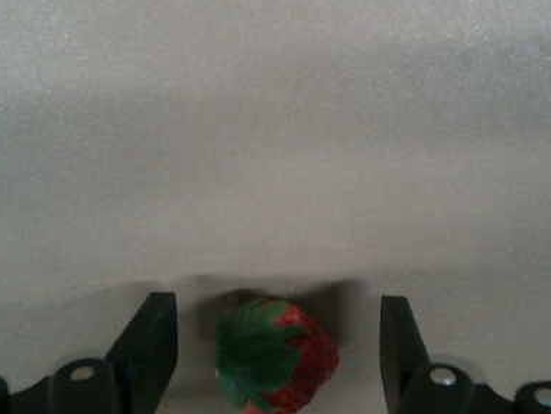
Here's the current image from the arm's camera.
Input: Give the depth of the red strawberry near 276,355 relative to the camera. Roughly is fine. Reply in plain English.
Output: Relative to the camera, the red strawberry near 276,355 sits at a depth of 14 centimetres.
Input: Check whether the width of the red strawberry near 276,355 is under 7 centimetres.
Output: yes
